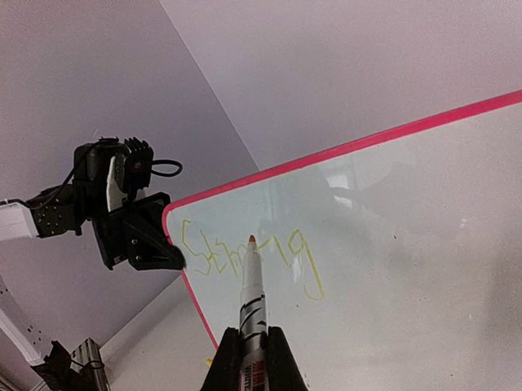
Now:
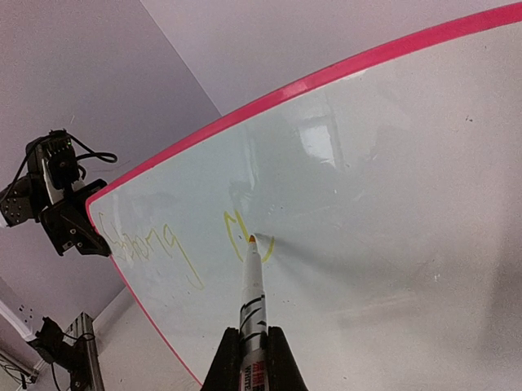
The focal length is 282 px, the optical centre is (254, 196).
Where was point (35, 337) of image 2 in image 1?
[43, 362]
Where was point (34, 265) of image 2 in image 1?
[41, 283]
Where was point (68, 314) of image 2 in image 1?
[72, 339]
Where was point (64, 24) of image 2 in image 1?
[95, 35]
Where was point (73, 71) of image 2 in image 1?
[101, 84]
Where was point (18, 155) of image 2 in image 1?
[34, 164]
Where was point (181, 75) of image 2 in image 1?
[207, 102]
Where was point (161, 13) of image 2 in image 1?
[193, 37]
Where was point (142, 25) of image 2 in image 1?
[172, 47]
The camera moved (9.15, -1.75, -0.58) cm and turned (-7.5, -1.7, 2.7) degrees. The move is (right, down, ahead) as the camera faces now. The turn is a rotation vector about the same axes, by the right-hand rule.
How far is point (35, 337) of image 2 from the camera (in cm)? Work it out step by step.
In image 1: (43, 362)
Lens distortion: too large to triangulate
Depth by eye ≈ 43.0 cm
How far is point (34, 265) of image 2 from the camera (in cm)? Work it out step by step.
In image 1: (41, 283)
Lens distortion: too large to triangulate
Depth by eye ≈ 59.6 cm
